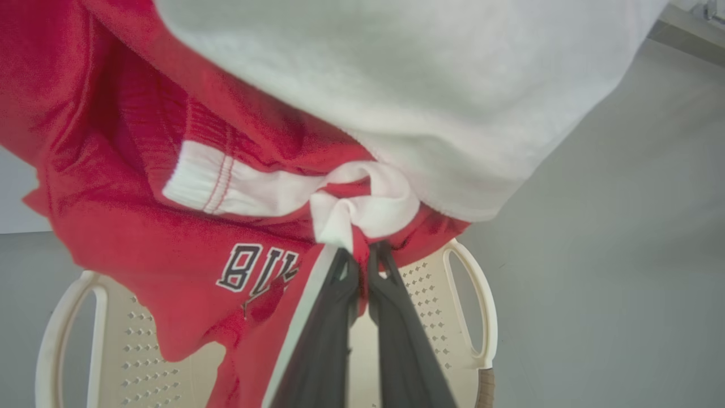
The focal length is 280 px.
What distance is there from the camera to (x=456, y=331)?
8.61 inches

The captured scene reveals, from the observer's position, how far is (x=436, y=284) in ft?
0.784

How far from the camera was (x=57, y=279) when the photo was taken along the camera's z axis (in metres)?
0.268

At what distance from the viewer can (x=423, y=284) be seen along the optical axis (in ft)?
0.817
